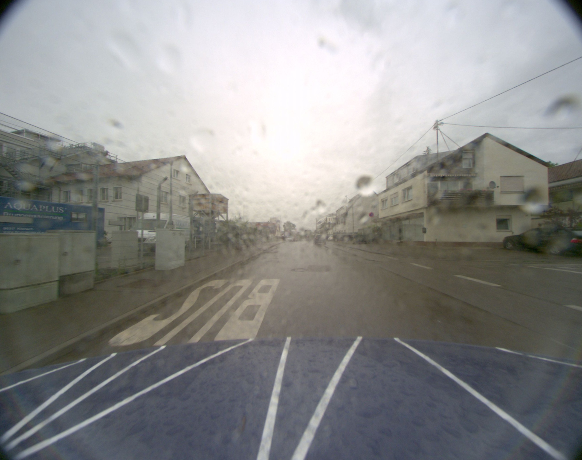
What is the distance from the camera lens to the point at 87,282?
16.3 feet

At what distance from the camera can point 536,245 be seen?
563 inches

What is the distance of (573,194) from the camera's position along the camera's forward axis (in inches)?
820

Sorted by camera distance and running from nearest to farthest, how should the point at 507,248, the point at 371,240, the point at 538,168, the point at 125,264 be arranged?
1. the point at 125,264
2. the point at 507,248
3. the point at 538,168
4. the point at 371,240

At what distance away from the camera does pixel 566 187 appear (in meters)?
20.3

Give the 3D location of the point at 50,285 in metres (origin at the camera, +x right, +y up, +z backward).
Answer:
(-4.89, -1.12, -4.20)

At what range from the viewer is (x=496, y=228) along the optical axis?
18.3 meters

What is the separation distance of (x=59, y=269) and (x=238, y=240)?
14.3 metres

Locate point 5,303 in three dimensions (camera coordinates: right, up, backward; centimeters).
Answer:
(-493, -127, -357)

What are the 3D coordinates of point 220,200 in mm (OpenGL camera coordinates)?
(-6982, 2910, -20780)

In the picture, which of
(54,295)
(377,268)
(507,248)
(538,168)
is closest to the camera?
(54,295)

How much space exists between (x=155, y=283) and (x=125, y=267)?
5.33ft

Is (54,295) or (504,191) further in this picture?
(504,191)

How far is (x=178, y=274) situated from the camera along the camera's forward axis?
8073 millimetres

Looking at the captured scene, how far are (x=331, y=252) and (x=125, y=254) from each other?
1401 cm

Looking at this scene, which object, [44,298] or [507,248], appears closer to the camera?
[44,298]

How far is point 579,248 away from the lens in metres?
12.4

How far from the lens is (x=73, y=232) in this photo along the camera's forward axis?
42.1 ft

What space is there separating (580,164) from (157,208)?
38765 millimetres

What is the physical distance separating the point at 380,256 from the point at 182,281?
1274cm

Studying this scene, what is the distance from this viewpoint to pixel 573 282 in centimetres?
700

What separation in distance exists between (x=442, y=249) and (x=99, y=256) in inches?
840

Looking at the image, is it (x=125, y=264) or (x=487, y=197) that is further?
(x=487, y=197)
